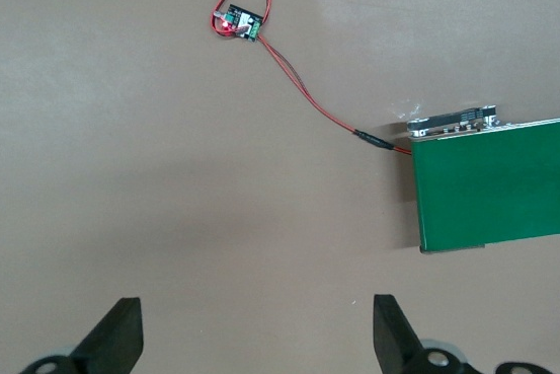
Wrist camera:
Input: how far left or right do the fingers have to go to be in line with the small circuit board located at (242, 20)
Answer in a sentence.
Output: The TCP must translate sideways to align with the small circuit board located at (242, 20), by 4.7cm to the left.
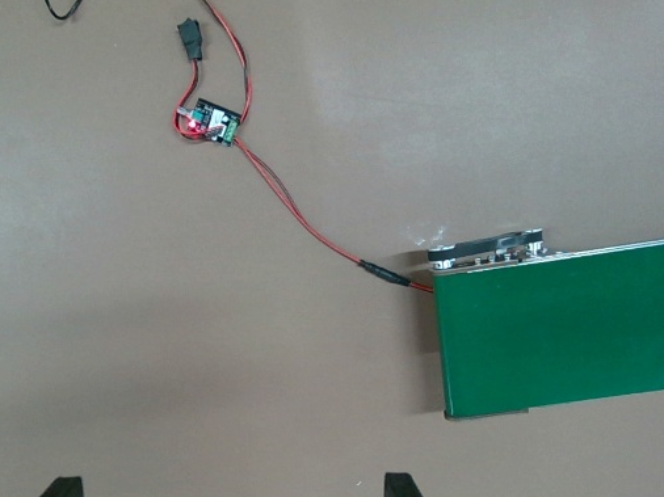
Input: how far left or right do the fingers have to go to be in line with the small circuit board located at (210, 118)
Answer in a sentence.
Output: The TCP must translate sideways to align with the small circuit board located at (210, 118), by 5.1cm to the left.
